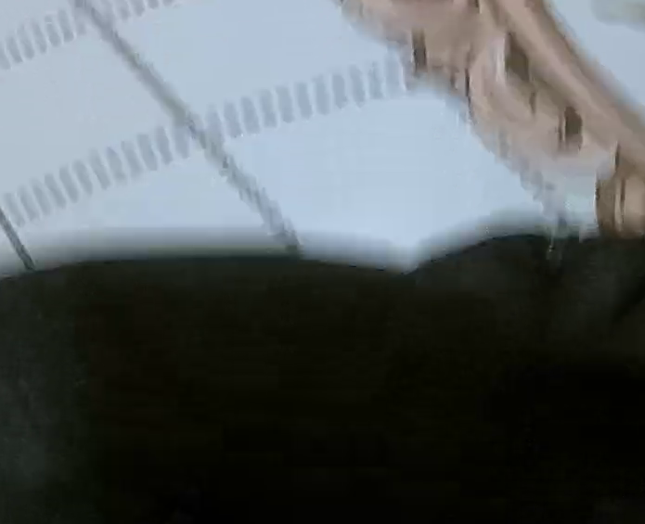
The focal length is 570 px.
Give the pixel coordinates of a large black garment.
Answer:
(337, 397)

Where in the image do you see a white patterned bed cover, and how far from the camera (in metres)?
(134, 63), 0.180 metres

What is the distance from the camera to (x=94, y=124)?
17.7 centimetres

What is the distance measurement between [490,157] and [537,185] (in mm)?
18

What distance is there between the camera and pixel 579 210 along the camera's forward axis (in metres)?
0.17

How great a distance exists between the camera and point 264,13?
0.18 m

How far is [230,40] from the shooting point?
0.593ft

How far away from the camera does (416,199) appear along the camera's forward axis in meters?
0.17

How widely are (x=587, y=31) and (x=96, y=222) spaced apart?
7.07 inches

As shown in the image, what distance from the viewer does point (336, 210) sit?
0.17 m

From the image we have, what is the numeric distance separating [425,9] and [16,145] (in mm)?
148

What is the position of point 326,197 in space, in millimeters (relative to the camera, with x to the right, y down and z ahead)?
(1, -20, 171)

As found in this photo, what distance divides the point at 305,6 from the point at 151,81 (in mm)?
57

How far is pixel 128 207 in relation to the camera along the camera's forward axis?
0.17 m

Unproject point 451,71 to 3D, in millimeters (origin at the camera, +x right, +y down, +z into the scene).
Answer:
(40, -64, 177)

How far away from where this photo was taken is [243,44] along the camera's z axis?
7.11 inches
